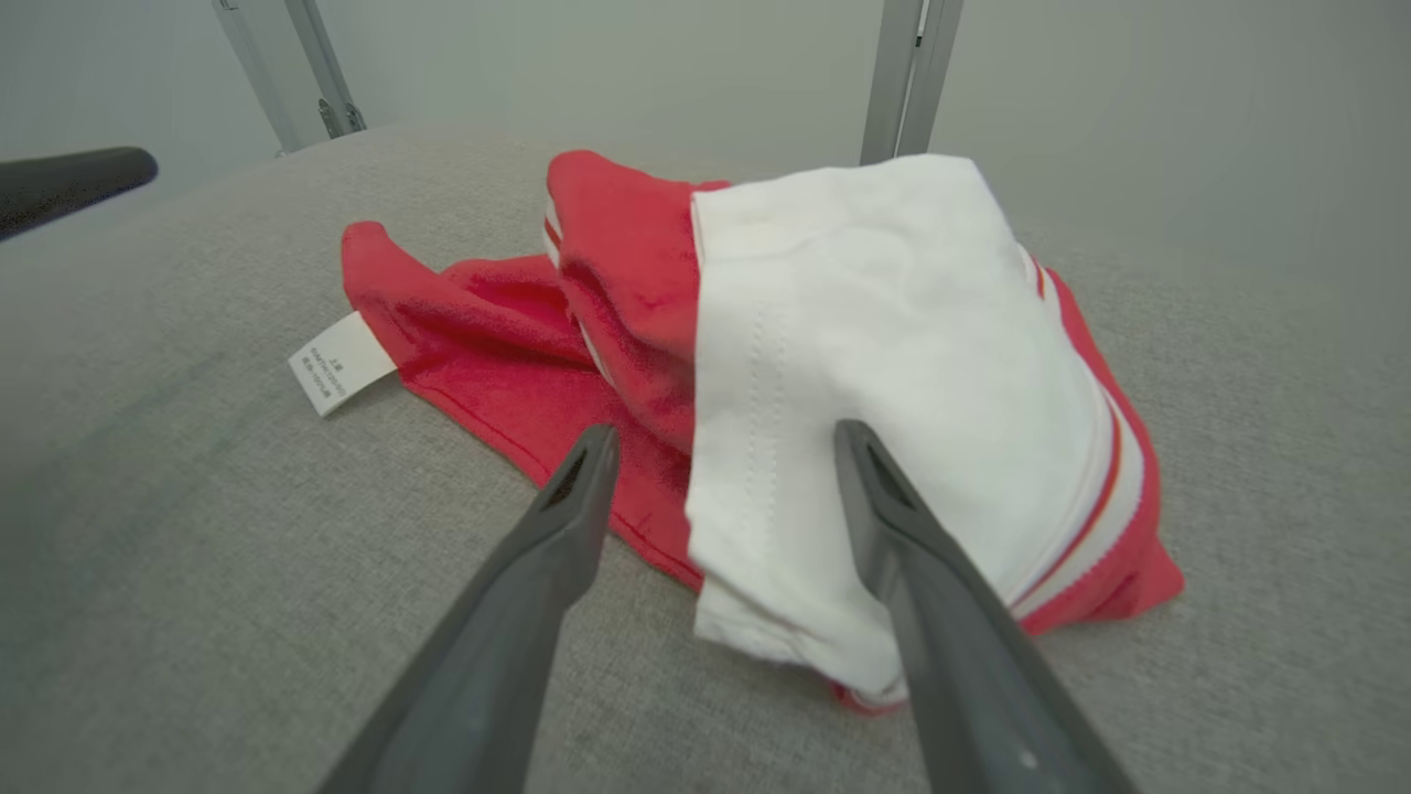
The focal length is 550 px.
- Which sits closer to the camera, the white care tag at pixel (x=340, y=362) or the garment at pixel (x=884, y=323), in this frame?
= garment
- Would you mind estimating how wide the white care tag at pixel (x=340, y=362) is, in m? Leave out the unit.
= 0.031
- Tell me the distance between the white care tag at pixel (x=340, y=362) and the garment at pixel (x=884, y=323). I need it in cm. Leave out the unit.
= 18.8
